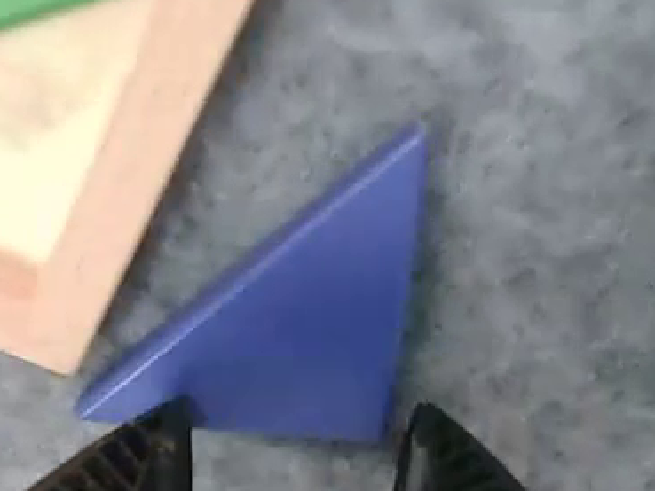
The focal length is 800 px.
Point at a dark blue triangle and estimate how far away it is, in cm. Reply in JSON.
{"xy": [299, 335], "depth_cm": 11.3}
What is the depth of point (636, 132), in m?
0.106
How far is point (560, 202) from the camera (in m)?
0.111
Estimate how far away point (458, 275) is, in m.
0.116
